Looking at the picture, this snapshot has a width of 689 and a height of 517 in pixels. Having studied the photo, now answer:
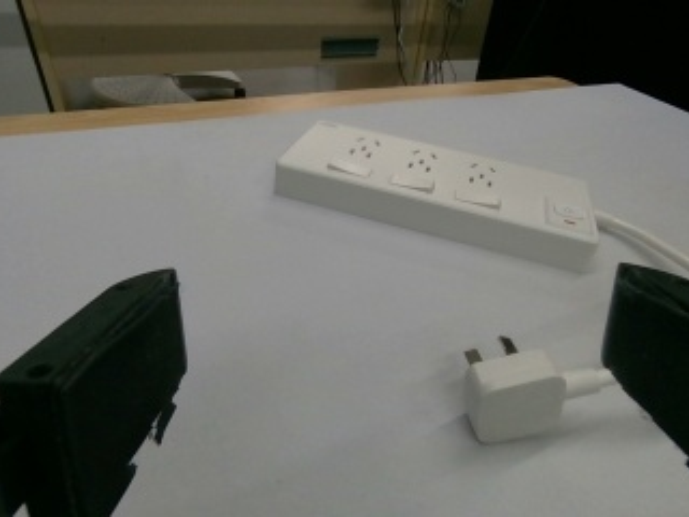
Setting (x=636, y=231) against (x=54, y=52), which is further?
(x=54, y=52)

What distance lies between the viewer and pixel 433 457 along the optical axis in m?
0.189

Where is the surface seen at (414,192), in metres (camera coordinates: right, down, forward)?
(0.046, -0.043, 0.305)

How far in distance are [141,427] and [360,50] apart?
5.540 feet

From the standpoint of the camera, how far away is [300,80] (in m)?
2.208

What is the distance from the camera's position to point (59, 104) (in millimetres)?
1276

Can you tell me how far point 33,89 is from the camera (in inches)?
48.06

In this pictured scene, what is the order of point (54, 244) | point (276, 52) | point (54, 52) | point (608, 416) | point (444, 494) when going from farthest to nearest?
point (276, 52), point (54, 52), point (54, 244), point (608, 416), point (444, 494)

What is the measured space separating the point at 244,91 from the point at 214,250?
198.4cm

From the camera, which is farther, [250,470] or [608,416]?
[608,416]

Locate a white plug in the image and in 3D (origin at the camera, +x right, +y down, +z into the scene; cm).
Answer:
(511,393), at (6.4, 5.2, 17.9)

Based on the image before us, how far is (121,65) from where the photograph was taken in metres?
1.313

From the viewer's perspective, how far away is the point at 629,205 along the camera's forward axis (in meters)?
0.372

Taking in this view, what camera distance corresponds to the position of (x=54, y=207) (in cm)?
29.6

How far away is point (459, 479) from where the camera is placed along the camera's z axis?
182mm

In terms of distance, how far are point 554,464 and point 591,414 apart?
3.6 cm

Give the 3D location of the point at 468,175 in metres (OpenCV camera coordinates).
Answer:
(0.088, -0.059, 0.331)
